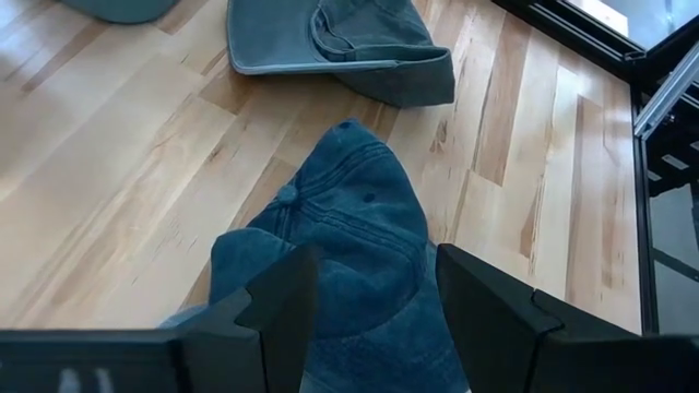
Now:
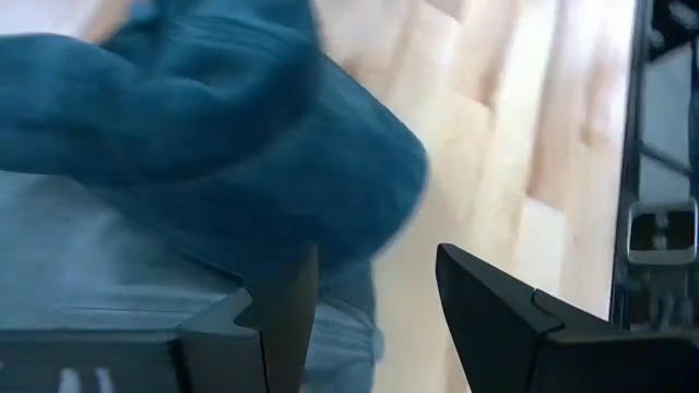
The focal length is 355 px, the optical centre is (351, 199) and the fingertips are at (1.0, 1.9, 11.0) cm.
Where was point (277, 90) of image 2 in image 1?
[407, 278]
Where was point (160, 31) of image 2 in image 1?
[300, 208]
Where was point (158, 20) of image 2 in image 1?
[299, 200]
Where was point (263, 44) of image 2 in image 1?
[393, 244]
